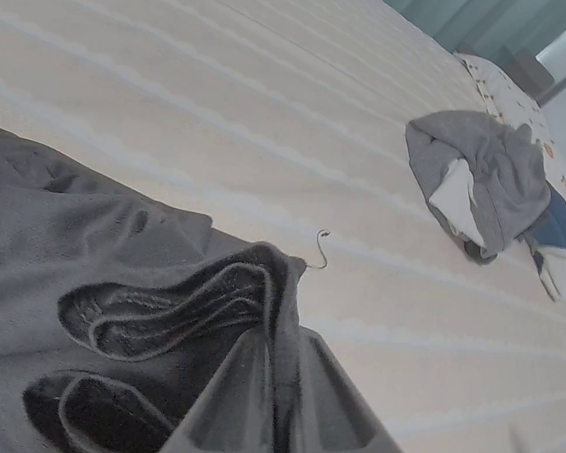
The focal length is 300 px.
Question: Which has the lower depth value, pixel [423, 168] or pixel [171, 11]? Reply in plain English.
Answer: Pixel [171, 11] is nearer.

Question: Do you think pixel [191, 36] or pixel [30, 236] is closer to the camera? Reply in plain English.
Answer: That would be pixel [30, 236].

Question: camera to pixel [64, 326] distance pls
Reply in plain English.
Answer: The camera is 13.8 cm from pixel [64, 326].

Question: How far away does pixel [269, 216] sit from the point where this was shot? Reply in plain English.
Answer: Its depth is about 24.5 cm.

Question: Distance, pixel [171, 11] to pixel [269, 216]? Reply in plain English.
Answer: Around 27.6 cm.

